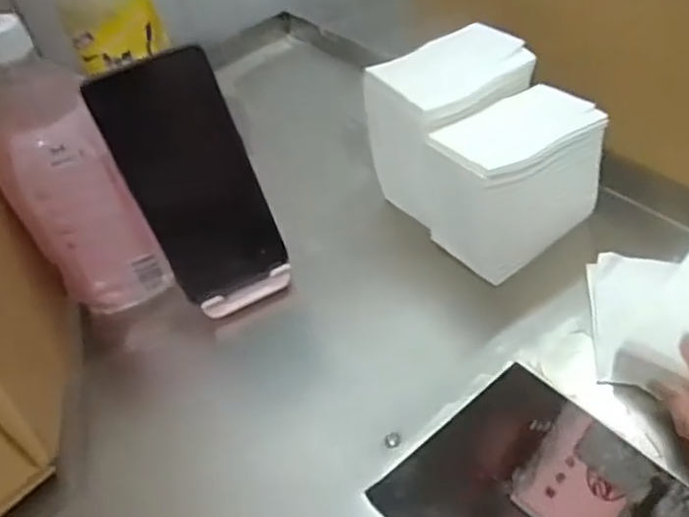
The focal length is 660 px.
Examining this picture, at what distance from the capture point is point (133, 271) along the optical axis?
488mm

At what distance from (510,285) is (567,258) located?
50mm

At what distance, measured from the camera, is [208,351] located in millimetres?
500

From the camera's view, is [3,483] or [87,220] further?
[87,220]

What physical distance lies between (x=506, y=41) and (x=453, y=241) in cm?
14.7

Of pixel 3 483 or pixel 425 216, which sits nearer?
pixel 3 483

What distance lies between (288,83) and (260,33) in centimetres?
7.8

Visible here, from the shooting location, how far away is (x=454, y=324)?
0.473 metres

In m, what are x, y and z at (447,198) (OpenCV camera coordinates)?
(0.069, -0.039, 0.440)

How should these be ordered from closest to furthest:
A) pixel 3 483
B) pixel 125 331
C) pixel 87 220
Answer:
pixel 3 483 → pixel 87 220 → pixel 125 331

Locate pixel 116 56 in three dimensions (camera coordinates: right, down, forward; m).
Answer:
(-0.161, -0.144, 0.495)

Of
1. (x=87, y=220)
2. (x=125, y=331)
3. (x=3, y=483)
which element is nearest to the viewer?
(x=3, y=483)

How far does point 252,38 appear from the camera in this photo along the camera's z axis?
2.485 ft

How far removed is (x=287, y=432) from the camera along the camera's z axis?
491mm

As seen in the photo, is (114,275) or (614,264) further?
(114,275)

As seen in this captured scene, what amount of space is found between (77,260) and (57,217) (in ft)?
0.126

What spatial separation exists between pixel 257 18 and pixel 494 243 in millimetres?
464

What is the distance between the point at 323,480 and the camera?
0.482 metres

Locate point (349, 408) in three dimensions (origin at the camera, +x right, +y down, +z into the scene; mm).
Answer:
(5, 112, 491)

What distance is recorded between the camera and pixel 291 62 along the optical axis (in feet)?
2.477

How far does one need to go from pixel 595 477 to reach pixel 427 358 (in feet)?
0.492

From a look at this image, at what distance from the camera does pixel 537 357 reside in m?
0.409

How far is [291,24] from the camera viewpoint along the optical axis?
78.1 centimetres
